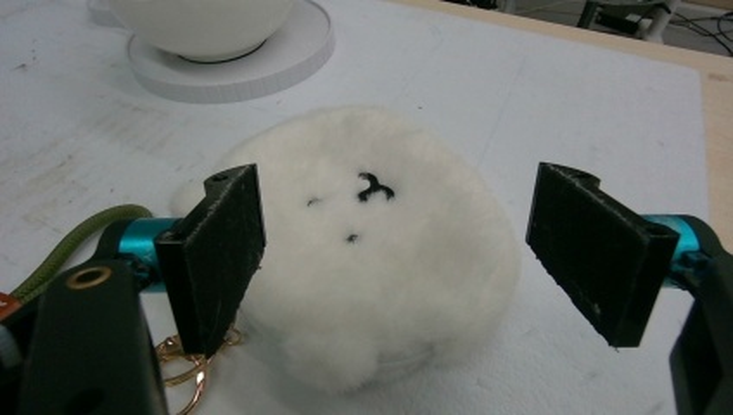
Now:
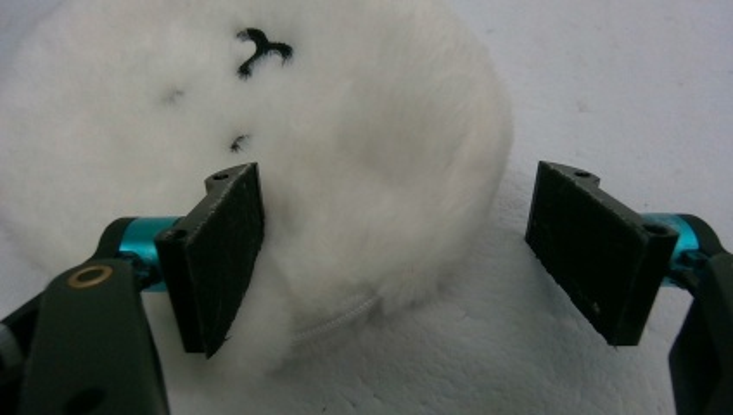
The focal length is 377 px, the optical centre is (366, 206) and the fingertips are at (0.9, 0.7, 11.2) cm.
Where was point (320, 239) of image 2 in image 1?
[405, 309]
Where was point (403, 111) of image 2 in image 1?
[460, 245]
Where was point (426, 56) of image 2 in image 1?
[477, 217]
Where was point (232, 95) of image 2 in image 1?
[354, 209]
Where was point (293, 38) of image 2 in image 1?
[396, 187]
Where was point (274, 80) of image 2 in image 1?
[381, 207]
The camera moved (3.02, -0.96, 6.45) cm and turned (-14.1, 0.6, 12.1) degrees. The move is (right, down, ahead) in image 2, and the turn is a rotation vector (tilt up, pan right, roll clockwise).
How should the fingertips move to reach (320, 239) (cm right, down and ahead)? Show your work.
In image 1: (405, 309)
Lens distortion: small
Without the rotation = (405, 309) rotated by (14.1, -0.6, -12.1) degrees = (410, 205)
Shift in x = 410 - 320 = 90 px
Pixels from centre = 410 - 366 = 44 px
Depth = (focal length × move right - pixels from centre × move ahead) / shift = (377 × 3.02 - 44 × 6.45) / 90 = (1138.54 - 283.8) / 90 = 854.74 / 90 = 9.5 cm
Right of the camera = (x - centre x) × depth / focal length = (320 - 366) × 9.5 / 377 = -1.2 cm
Down from the camera = (y - centre y) × depth / focal length = (239 - 206) × 9.5 / 377 = 0.8 cm
Offset = (right, down, depth) - fingertips = (-1.2, 0.8, 9.5) - (0.9, 0.7, 11.2) = (-2.1, 0.1, -1.7) cm
Between the fingers? maybe
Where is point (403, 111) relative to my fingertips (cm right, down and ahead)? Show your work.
In image 1: (460, 245)
Lens distortion: small
Without the rotation = (460, 245) rotated by (14.1, -0.6, -12.1) degrees = (453, 132)
Shift in x = 453 - 403 = 50 px
Pixels from centre = 453 - 366 = 87 px
Depth = (focal length × move right - pixels from centre × move ahead) / shift = (377 × 3.02 - 87 × 6.45) / 50 = (1138.54 - 561.15) / 50 = 577.39 / 50 = 11.5 cm
Right of the camera = (x - centre x) × depth / focal length = (403 - 366) × 11.5 / 377 = 1.1 cm
Down from the camera = (y - centre y) × depth / focal length = (111 - 206) × 11.5 / 377 = -2.9 cm
Offset = (right, down, depth) - fingertips = (1.1, -2.9, 11.5) - (0.9, 0.7, 11.2) = (0.2, -3.6, 0.3) cm
Between the fingers? no
